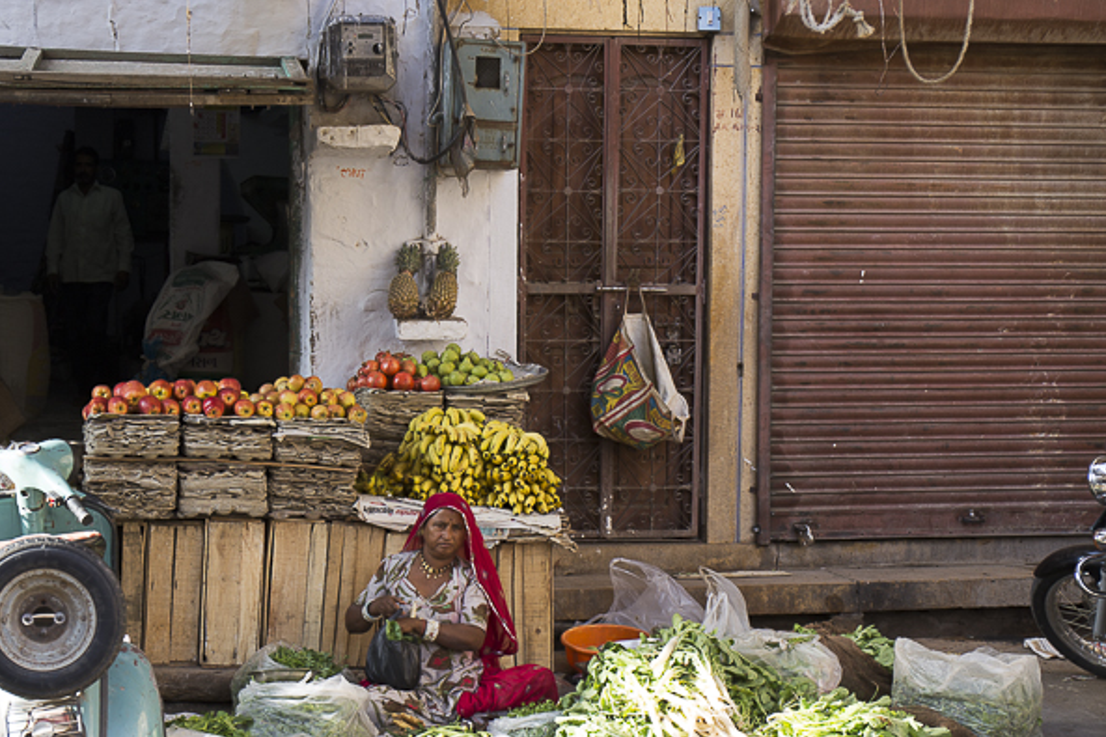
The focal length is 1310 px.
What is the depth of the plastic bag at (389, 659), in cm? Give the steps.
Edge pixels: (394, 621), (395, 688)
Physical size ≈ 31.6 cm
Apparent size = √((395 − 394)² + (688 − 621)²) = 67 px
Distance from the camera = focal length × physical size / apparent size = 1310 × 31.6 / 67 = 617.9 cm
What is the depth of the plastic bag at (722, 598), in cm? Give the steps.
Edge pixels: (716, 572), (720, 638)
Physical size ≈ 34.1 cm
Apparent size = √((720 − 716)² + (638 − 572)²) = 66 px
Distance from the camera = focal length × physical size / apparent size = 1310 × 34.1 / 66 = 676.8 cm
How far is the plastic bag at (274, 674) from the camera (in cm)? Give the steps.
Edge pixels: (231, 698), (308, 670)
Physical size ≈ 39.9 cm
Apparent size = √((308 − 231)² + (698 − 670)²) = 82 px
Distance from the camera = focal length × physical size / apparent size = 1310 × 39.9 / 82 = 637.4 cm
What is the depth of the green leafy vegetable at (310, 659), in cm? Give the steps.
Edge pixels: (275, 650), (341, 672)
Physical size ≈ 34.0 cm
Apparent size = √((341 − 275)² + (672 − 650)²) = 70 px
Distance from the camera = focal length × physical size / apparent size = 1310 × 34.0 / 70 = 636.3 cm
